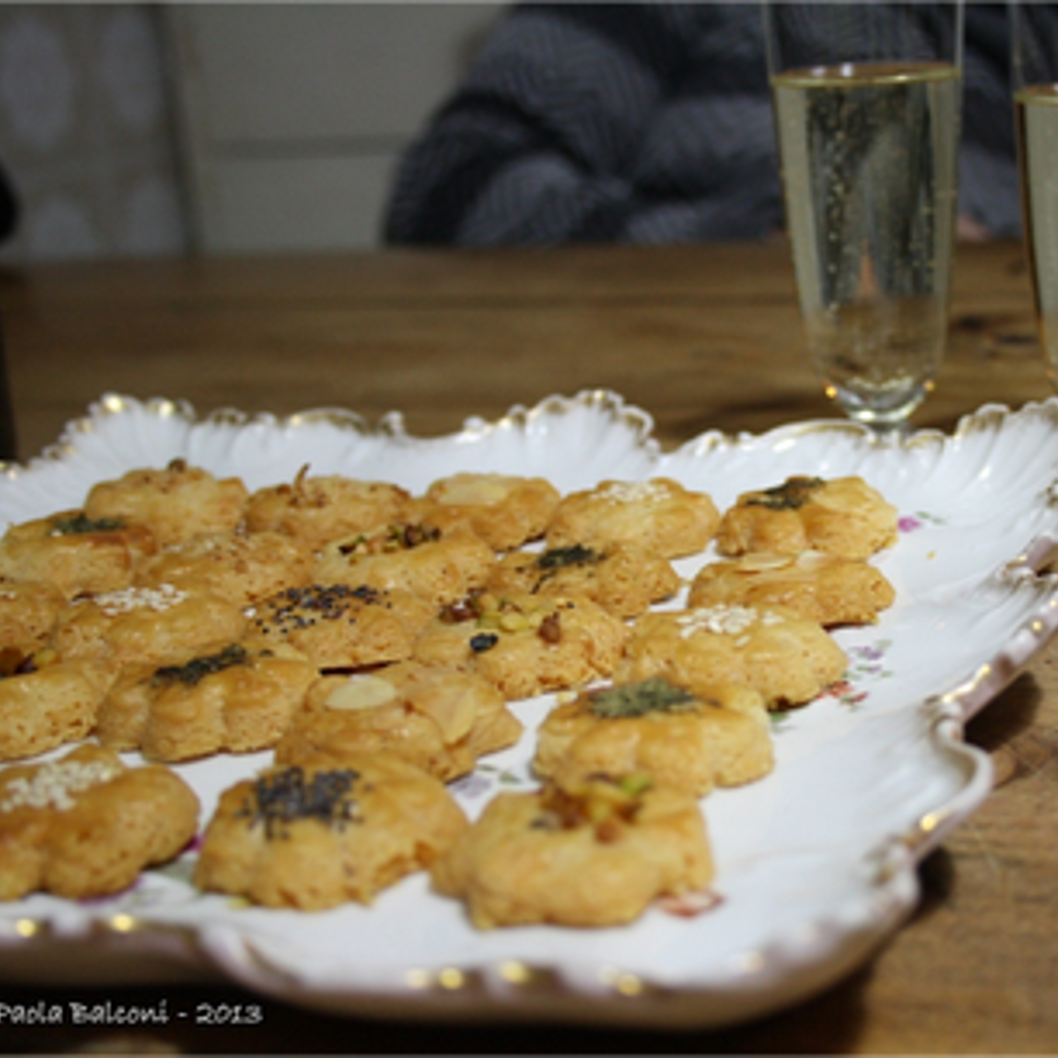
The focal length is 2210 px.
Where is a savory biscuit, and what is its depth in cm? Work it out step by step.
Location: (575, 855)
Edge pixels: (430, 876), (703, 834)
Apparent size = √((703 - 430)² + (876 - 834)²) = 276 px
Actual size ≈ 4.0 cm
Distance from the camera = focal length · actual size / apparent size = 2210 · 4.0 / 276 = 32.0 cm
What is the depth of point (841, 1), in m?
0.49
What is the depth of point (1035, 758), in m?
0.37
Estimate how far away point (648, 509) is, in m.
0.46
